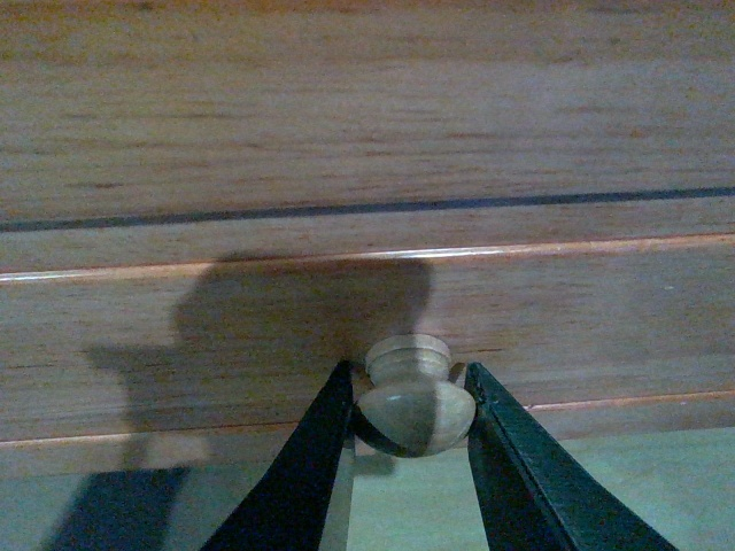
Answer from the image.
Verify: the drawer knob at pixel (x=414, y=406) has smaller depth from the camera than point (x=185, y=144).
Answer:
No.
Verify: point (x=551, y=404) has smaller depth from the camera than point (x=609, y=304).
Answer:
No.
What's the distance from my viewpoint to point (x=245, y=227)? (in inches) Spell it out.
Answer:
Three inches.
Quick one: depth of point (x=62, y=300)? (in inches) Spell it out.
Answer:
Three inches.
